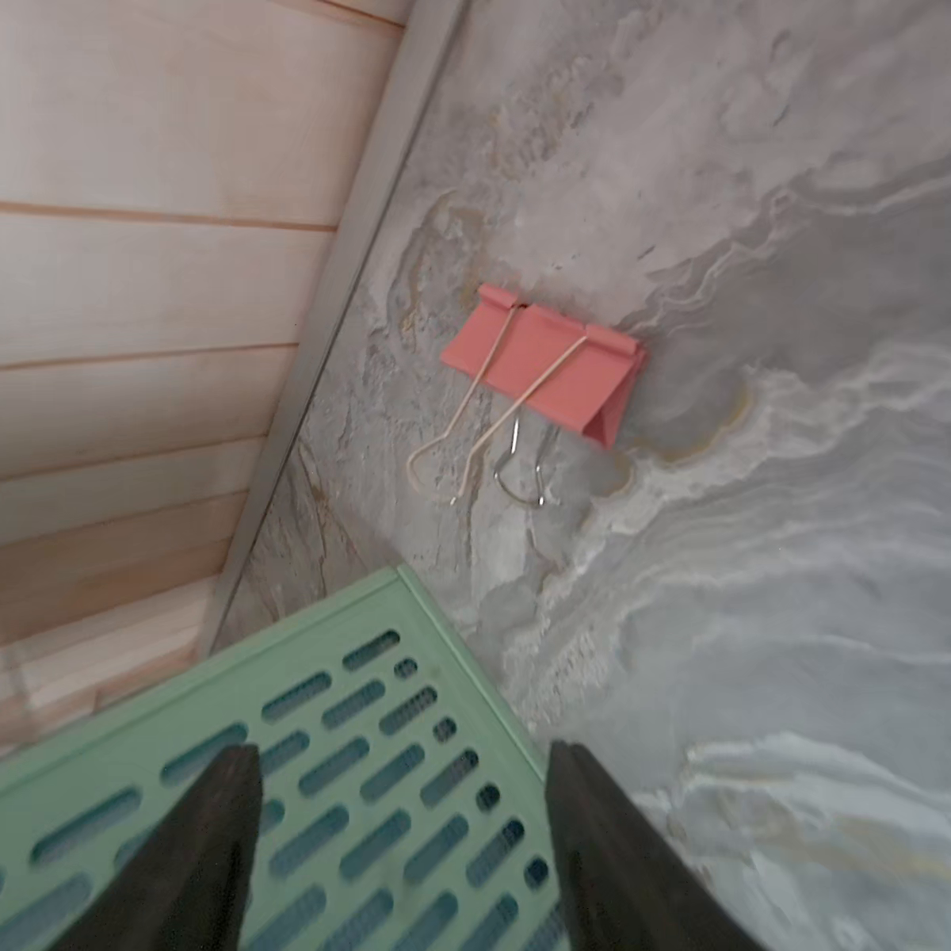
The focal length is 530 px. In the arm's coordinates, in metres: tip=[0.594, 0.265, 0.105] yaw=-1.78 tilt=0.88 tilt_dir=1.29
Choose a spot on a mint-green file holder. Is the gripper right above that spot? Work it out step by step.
Mint-green file holder: at (315, 806)
Going straight down, the gripper lands at: (650, 587)
Gap right in the image ≈ -0.050 m
Gap up in the image ≈ -0.065 m
Image right, in the arm's axes = (cos(yaw), sin(yaw)) = (cos(-1.78), sin(-1.78)) = (-0.208, -0.978)
Image up, in the arm's axes = (-sin(yaw), cos(yaw)) = (0.978, -0.208)
Move = gap right × image right + gap up × image up = -0.050 × (-0.208, -0.978) + (-0.065) × (0.978, -0.208) = (-0.053, 0.062) m
Goal = tip + move = (0.594, 0.265) + (-0.053, 0.062) = (0.541, 0.327) m
Distance to move = √((-0.053)² + 0.062²) = 0.082 m
Lined up (within 0.02 m)? 0.082 ≥ 0.02, so no
